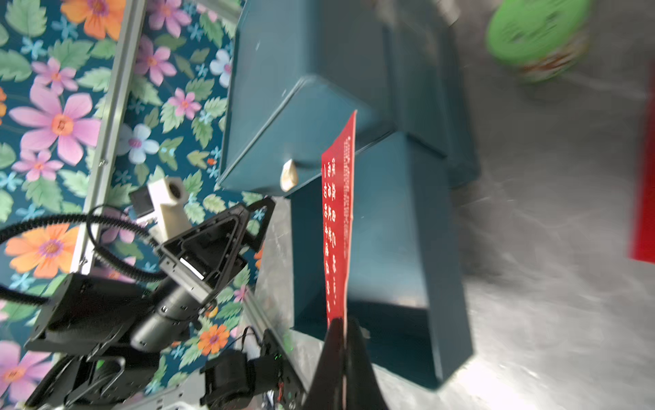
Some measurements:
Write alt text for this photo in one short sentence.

A gripper holds a thin red card in front of a teal box, with a black robot arm and floral fabric to the left.

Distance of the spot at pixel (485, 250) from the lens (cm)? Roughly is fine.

24 centimeters

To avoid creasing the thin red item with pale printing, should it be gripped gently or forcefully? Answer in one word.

Gently

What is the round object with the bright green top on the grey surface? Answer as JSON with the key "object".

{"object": "tub"}

